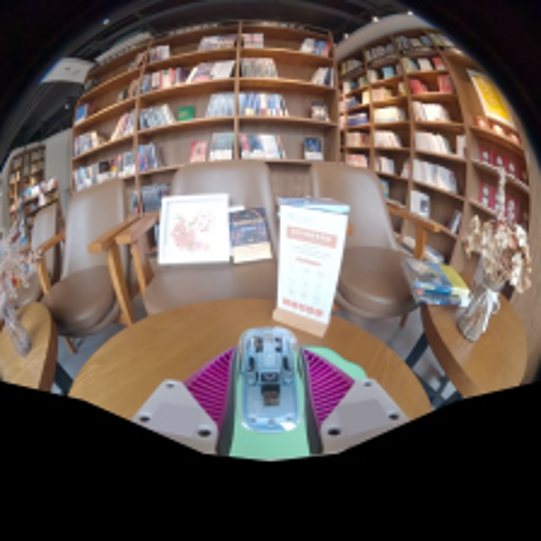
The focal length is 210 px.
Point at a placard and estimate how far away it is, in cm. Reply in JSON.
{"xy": [310, 240], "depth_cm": 31.6}
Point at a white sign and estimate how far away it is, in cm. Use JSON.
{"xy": [192, 228], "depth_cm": 81.5}
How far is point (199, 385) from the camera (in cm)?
9.8
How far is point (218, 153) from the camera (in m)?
1.490
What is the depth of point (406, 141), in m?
1.857
